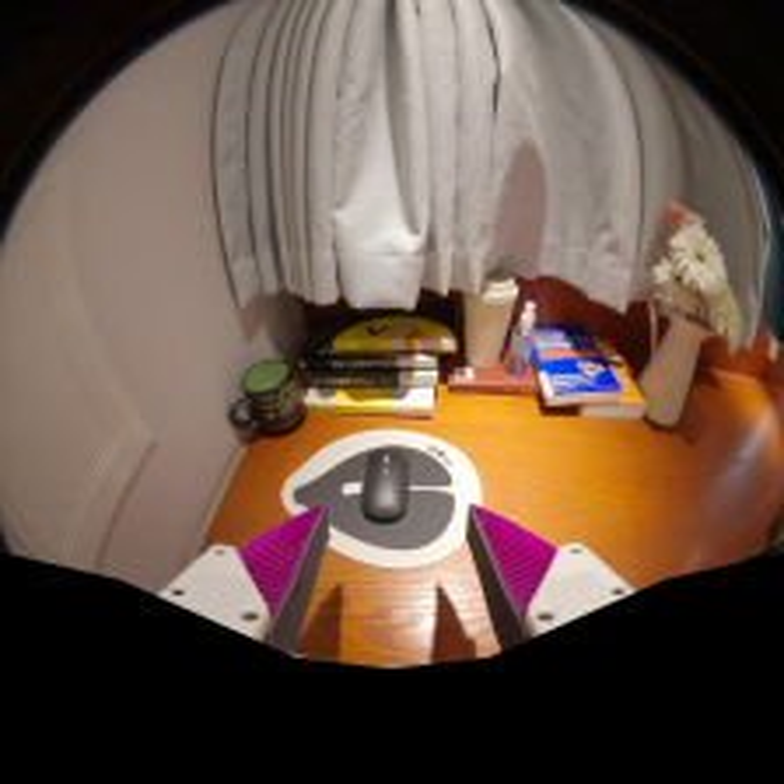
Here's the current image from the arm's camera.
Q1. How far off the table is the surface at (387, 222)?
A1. 11.6 inches

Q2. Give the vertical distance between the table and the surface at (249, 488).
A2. 0.0 inches

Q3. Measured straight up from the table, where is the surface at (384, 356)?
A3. 2.8 inches

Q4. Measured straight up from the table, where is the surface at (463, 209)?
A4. 12.0 inches

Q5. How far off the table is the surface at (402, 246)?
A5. 10.5 inches

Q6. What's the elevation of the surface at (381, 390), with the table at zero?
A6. 1.0 inches

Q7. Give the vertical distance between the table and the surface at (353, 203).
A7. 12.6 inches

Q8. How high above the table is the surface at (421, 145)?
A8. 15.3 inches

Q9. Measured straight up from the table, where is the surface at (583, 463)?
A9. 0.0 inches

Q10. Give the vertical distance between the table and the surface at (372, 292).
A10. 8.4 inches

